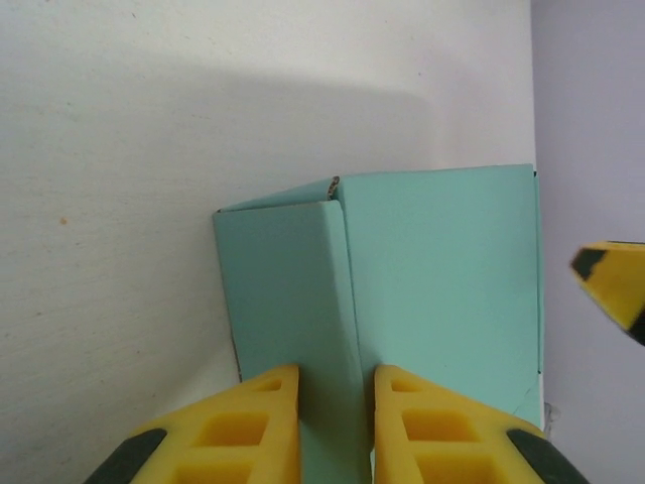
Please determine whether the paper box at x=443, y=273 is closer to the camera than the surface at x=405, y=381. Reply YES or NO.
NO

does the camera sit more than 140 mm from the surface at x=34, y=353
Reply YES or NO.
NO

Taking the surface at x=221, y=351 as the reference, how far behind it is the surface at x=499, y=252 in depth? Reply in plain English.
33 mm behind.

What depth would a depth sensor at the camera report for the surface at x=612, y=336? Reply in plain English.
630 mm, roughly.

Are the camera and the surface at x=447, y=120 separated by more than 500 mm? Reply YES or NO.
NO

the depth at the surface at x=328, y=257? Reply in plain English.
77 mm.

How much is the distance from the surface at x=612, y=336 to the paper box at x=443, y=273? Reply in plain English.
That's roughly 694 mm.

